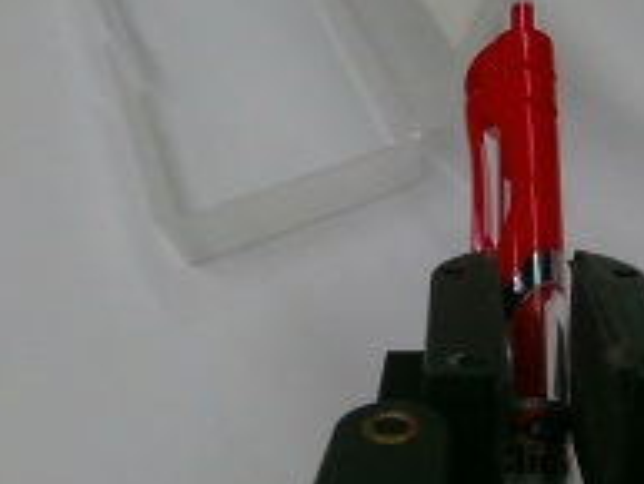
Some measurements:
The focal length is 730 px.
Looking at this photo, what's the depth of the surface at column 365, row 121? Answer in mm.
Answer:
about 222 millimeters
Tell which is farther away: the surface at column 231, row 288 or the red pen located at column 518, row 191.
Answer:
the surface at column 231, row 288
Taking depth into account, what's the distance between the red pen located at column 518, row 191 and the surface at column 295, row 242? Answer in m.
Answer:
about 0.111 meters
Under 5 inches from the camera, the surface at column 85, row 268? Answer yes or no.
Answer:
no
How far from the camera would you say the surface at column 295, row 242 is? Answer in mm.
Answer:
about 202 millimeters
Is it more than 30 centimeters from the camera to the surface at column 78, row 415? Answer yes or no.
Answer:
no
